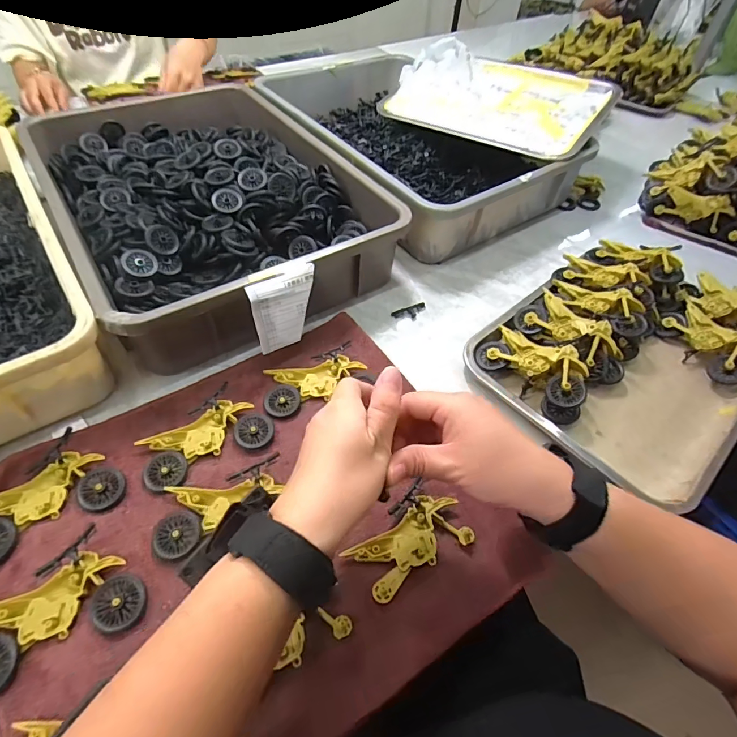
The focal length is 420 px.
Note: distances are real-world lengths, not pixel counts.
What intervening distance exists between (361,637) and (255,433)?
7.77 inches

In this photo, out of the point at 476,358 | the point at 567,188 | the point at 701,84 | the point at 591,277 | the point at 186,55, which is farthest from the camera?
the point at 701,84

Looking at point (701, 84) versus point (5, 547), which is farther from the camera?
point (701, 84)

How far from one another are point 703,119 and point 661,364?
80.3cm

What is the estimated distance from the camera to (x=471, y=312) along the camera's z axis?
1.812ft

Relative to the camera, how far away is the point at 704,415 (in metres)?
0.460

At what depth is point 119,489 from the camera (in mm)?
371

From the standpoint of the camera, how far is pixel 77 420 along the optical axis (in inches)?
16.60

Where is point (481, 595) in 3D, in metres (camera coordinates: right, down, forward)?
(0.090, 0.180, 0.336)

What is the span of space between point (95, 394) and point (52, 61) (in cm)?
103.5

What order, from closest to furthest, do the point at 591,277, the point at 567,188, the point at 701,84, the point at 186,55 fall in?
the point at 591,277
the point at 567,188
the point at 186,55
the point at 701,84

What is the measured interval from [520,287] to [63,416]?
56.1cm

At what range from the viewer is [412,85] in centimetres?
73.2

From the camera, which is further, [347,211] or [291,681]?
[347,211]

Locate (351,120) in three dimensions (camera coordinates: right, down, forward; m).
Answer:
(-0.034, -0.504, 0.860)

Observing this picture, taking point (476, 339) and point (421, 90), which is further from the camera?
point (421, 90)

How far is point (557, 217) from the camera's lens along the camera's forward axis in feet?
2.315

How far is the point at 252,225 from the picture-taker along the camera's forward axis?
0.524m

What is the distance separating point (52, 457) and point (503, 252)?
605 millimetres

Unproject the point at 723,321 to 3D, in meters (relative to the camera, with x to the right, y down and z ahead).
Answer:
(0.430, -0.057, 0.512)

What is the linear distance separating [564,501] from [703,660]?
151 mm

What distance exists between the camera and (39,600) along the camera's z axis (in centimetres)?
31.2

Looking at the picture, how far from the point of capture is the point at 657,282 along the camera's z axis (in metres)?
0.548
